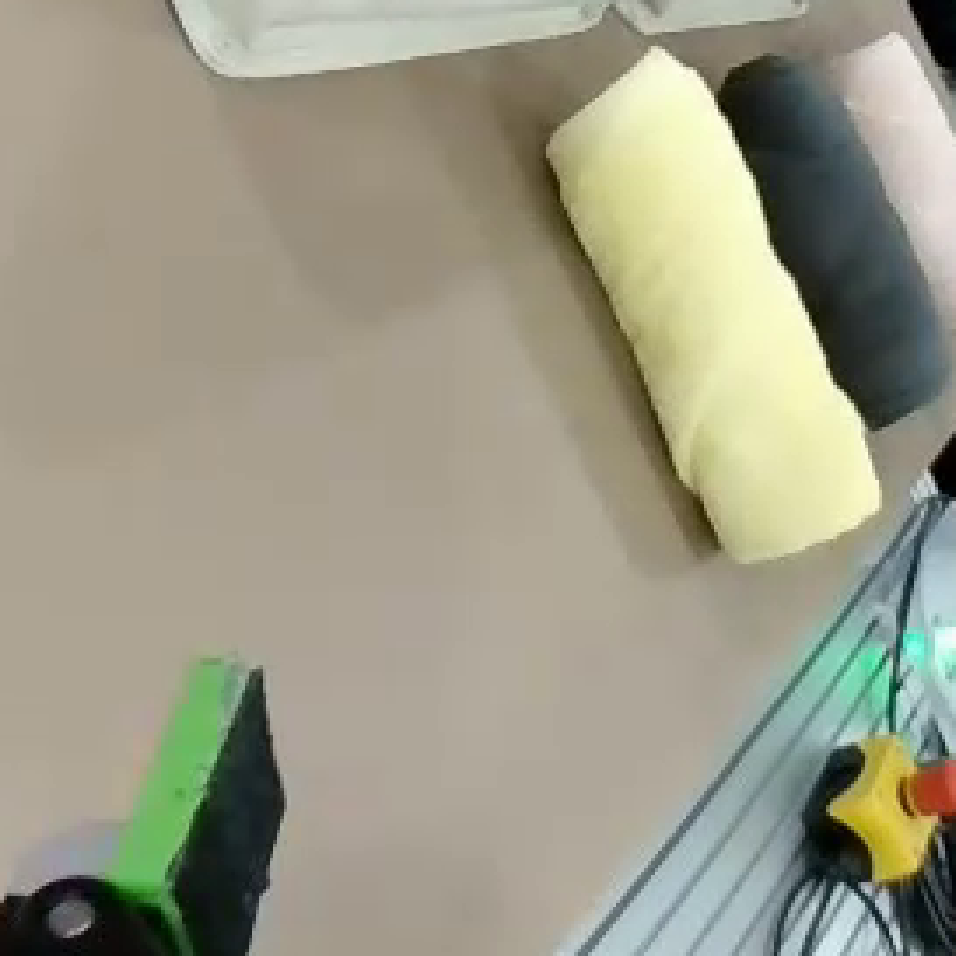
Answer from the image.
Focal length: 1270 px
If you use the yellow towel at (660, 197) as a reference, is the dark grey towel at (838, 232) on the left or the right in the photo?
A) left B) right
B
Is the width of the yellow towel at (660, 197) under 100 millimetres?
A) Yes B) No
A
